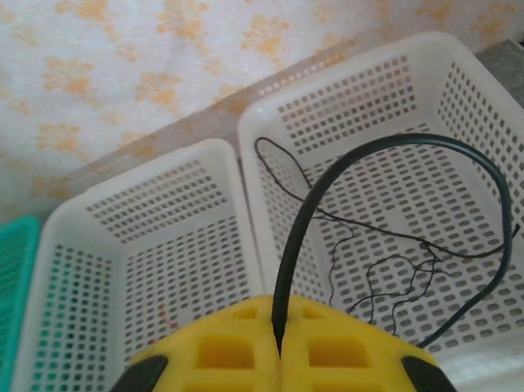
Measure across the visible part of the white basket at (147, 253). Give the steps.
Actual span: about 27.1 cm
Opposite edges: (20, 346), (242, 192)
Span in pixels = sqrt((242 - 20)^2 + (346 - 192)^2) = 270 px
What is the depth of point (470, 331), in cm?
34.2
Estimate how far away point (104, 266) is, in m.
0.500
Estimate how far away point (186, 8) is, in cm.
39.3
